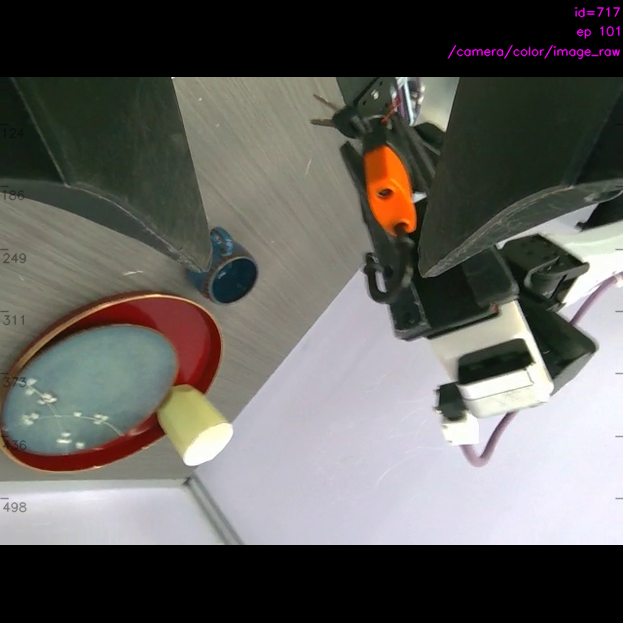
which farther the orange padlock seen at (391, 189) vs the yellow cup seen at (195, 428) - the yellow cup
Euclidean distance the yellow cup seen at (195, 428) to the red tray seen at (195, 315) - 16.5 centimetres
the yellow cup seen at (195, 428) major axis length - 11.9 centimetres
